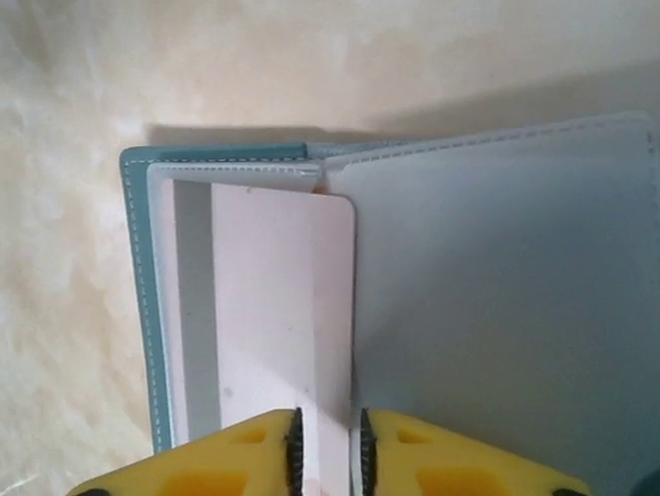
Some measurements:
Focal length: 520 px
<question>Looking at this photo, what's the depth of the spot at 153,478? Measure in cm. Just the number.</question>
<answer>6.7</answer>
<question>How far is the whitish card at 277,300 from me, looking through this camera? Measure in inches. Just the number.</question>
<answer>4.3</answer>
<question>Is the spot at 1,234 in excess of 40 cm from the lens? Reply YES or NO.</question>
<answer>NO</answer>
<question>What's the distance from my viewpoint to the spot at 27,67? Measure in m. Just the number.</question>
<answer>0.168</answer>
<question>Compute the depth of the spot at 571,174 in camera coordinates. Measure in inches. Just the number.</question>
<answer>2.9</answer>
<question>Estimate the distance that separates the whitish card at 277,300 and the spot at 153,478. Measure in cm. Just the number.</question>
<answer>4.7</answer>
